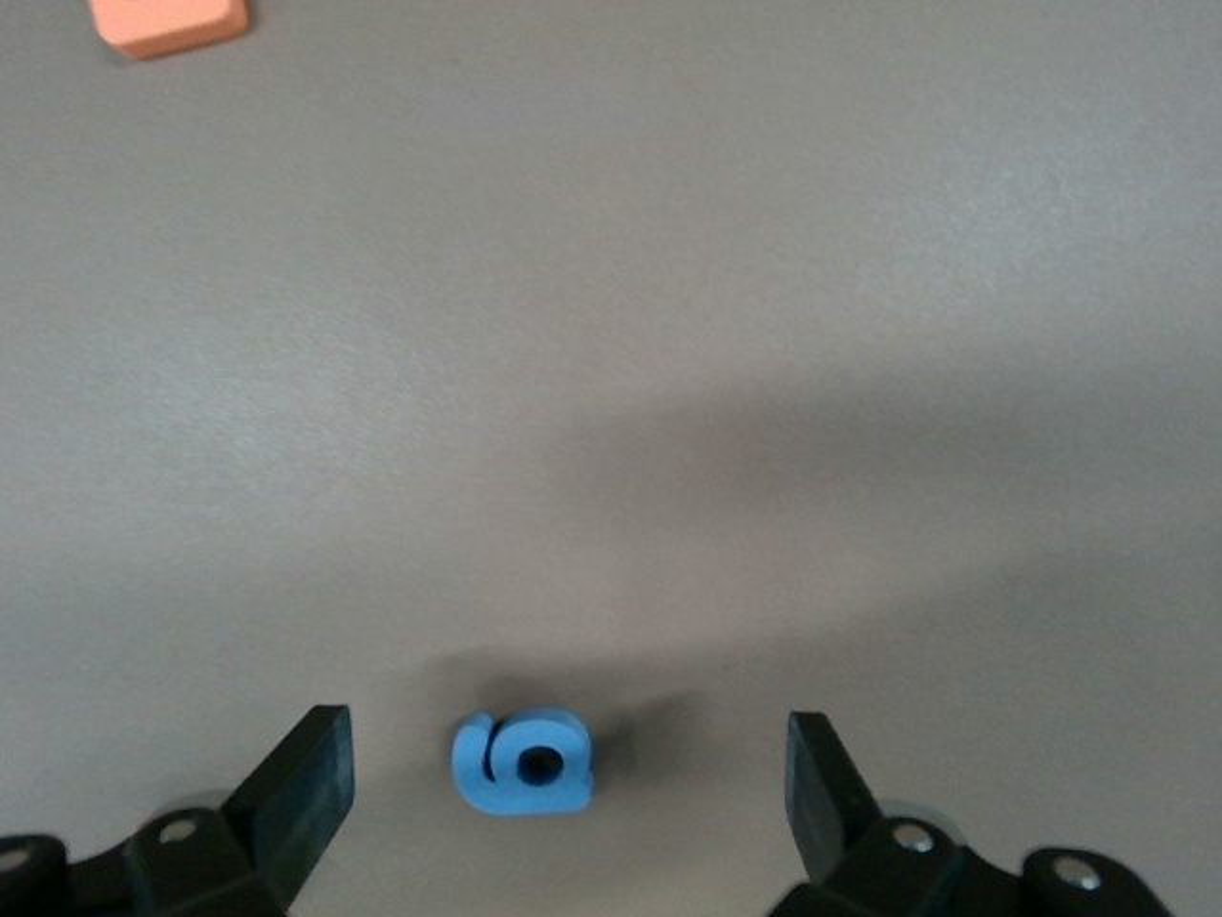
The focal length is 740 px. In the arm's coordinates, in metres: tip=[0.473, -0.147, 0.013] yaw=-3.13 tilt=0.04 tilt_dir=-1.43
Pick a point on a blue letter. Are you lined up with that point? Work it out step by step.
Blue letter: pixel (522, 765)
Where the gripper would land: (574, 723)
Offset right in the image: about -0.013 m
Offset up in the image: about -0.011 m
Image right, in the arm's axes = (cos(yaw), sin(yaw)) = (cos(-3.13), sin(-3.13)) = (-1.000, -0.012)
Image up, in the arm's axes = (-sin(yaw), cos(yaw)) = (0.012, -1.000)
Move = offset right * image right + offset up * image up = -0.013 * (-1.000, -0.012) + (-0.011) * (0.012, -1.000) = (0.013, 0.011) m
Target = tip + move = (0.473, -0.147) + (0.013, 0.011) = (0.486, -0.136) m
Distance to move = sqrt(0.013^2 + 0.011^2) = 0.017 m
Lined up (within 0.02 m)? 0.017 < 0.02, so yes
